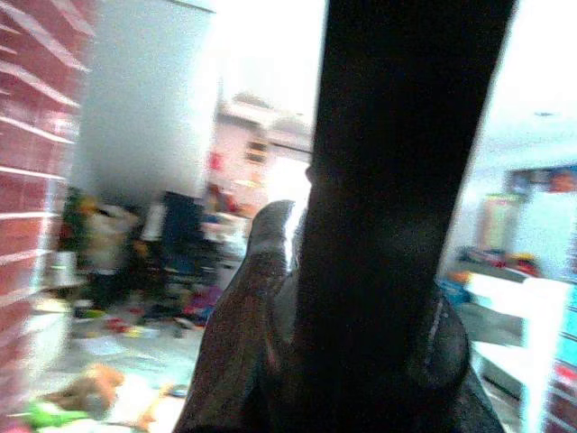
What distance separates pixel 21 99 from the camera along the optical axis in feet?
1.297

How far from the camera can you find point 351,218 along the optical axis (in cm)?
6.0

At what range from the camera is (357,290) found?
62mm

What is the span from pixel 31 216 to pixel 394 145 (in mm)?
516

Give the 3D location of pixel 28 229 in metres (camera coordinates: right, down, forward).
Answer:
(-0.321, 0.018, 0.451)

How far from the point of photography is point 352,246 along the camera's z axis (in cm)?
6.1

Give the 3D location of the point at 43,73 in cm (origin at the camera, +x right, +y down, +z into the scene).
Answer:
(-28.2, -16.3, 42.3)

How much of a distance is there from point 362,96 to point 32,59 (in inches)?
18.72

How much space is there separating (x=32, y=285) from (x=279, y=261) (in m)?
0.543

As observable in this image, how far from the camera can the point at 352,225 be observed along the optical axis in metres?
0.060

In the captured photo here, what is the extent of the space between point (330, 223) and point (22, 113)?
467 mm

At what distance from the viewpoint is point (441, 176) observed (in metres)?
0.059

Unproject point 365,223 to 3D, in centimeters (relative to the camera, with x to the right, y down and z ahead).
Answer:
(1.2, 0.1, 6.0)

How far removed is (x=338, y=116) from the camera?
0.190 feet

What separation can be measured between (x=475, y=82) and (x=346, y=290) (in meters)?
0.038

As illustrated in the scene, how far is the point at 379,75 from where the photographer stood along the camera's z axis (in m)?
0.055

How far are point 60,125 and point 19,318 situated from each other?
258 mm

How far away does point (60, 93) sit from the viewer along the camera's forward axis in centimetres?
45.8
